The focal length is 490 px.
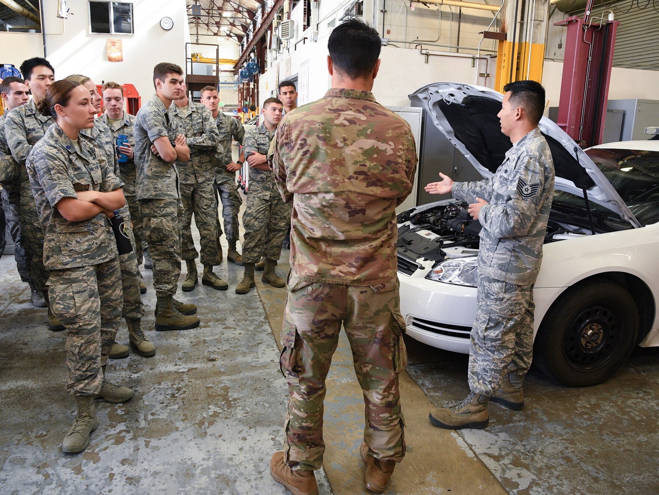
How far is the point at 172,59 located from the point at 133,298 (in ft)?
43.0

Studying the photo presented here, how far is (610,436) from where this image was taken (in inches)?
97.4

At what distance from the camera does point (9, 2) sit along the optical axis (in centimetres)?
1286

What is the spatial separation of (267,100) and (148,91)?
11032 mm

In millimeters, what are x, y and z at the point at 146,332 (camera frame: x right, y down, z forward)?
(-1368, 634, 3630)

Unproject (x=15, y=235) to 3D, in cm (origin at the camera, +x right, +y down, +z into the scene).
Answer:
(-254, -9, 392)

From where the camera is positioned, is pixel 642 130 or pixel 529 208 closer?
pixel 529 208

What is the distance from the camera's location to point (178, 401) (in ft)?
8.86

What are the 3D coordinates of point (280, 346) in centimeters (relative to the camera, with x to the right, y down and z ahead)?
(-35, 70, 344)

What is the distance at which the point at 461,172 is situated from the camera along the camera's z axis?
5.98 meters

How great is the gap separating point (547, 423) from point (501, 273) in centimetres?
89

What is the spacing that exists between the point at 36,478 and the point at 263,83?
1477cm

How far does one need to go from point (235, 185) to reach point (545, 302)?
3597 mm

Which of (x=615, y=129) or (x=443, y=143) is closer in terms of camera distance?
(x=443, y=143)

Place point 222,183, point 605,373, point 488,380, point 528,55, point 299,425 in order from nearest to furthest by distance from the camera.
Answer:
point 299,425 < point 488,380 < point 605,373 < point 222,183 < point 528,55

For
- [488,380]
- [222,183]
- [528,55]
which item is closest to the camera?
[488,380]

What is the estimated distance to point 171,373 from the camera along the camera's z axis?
9.95ft

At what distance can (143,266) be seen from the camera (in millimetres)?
5260

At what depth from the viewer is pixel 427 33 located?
23.2 ft

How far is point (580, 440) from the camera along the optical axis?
2.43 m

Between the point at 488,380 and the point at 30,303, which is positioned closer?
the point at 488,380

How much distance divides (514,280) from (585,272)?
60cm

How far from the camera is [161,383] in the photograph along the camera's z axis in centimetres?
291
